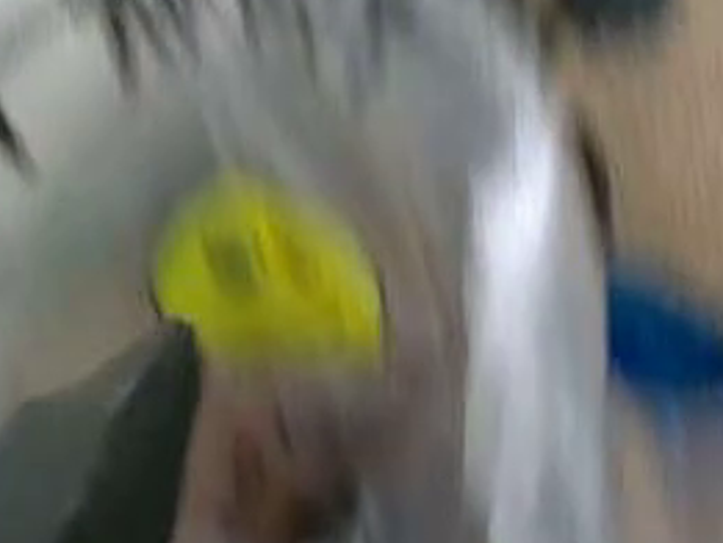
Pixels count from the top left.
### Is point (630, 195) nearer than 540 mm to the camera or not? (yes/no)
yes

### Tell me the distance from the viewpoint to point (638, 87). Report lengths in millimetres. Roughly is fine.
440 mm

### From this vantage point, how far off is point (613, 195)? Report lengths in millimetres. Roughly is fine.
429 mm

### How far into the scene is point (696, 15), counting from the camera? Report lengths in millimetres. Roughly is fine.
438 mm

